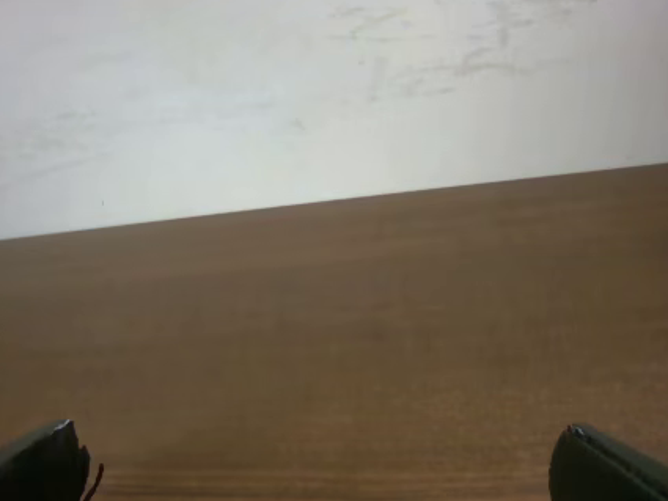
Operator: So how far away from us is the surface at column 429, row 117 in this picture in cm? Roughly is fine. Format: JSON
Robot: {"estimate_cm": 58}
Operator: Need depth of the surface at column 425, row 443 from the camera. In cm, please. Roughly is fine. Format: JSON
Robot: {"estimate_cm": 30}
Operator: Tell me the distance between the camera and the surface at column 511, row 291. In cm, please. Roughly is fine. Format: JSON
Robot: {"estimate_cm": 41}
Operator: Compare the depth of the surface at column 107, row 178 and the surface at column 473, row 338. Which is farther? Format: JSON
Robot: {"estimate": "surface at column 107, row 178"}
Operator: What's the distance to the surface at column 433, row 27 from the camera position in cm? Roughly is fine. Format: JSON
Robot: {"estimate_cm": 53}
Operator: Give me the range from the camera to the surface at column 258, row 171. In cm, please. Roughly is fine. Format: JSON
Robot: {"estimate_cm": 62}
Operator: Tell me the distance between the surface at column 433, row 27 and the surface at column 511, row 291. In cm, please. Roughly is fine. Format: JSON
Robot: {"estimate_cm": 29}
